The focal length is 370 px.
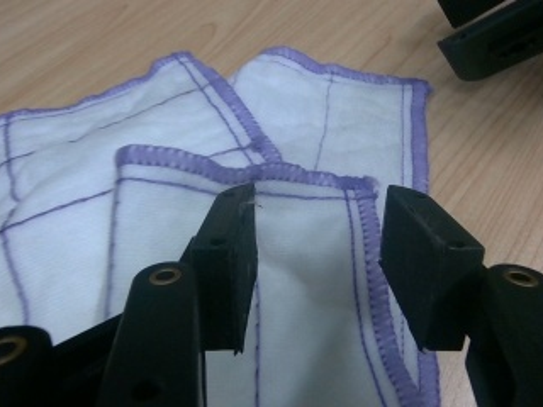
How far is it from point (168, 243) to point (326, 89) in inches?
4.28

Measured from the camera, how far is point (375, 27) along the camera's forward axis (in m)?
0.208

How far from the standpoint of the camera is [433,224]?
78 millimetres

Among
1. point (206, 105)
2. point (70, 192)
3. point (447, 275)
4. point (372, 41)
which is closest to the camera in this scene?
point (447, 275)

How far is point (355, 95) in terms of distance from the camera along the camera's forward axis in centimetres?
17.8

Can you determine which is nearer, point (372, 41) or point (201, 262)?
point (201, 262)

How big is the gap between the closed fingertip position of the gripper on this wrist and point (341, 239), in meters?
0.021

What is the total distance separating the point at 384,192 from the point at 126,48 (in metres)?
0.173

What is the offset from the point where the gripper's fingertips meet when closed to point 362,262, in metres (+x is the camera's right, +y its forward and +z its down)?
(0.018, 0.016, 0.013)

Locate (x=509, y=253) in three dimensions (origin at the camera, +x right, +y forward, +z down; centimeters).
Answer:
(8.9, 13.3, 1.9)

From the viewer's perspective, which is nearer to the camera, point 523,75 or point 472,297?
point 472,297

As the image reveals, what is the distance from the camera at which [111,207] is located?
130mm

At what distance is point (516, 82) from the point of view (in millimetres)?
176

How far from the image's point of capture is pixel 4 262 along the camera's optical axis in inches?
4.80

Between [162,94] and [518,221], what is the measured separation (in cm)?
16.8

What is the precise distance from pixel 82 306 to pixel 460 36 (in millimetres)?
178

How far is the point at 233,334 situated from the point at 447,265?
1.79 inches

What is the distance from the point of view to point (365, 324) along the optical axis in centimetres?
12.1

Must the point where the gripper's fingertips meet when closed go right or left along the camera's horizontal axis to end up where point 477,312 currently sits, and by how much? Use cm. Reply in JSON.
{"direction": "right", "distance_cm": 2.5}

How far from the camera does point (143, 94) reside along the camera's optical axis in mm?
188

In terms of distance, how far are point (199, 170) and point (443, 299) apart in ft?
0.302

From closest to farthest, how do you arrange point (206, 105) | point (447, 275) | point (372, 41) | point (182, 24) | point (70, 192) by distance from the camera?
point (447, 275), point (70, 192), point (206, 105), point (372, 41), point (182, 24)

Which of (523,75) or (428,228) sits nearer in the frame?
(428,228)

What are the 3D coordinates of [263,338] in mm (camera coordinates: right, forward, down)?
(-2, 117, 43)

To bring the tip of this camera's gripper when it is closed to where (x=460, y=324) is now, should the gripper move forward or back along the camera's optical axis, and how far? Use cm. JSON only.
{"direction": "back", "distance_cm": 4.0}

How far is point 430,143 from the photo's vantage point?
6.39 inches

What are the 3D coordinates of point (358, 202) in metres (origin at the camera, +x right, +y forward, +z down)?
(0.033, 0.139, 0.000)
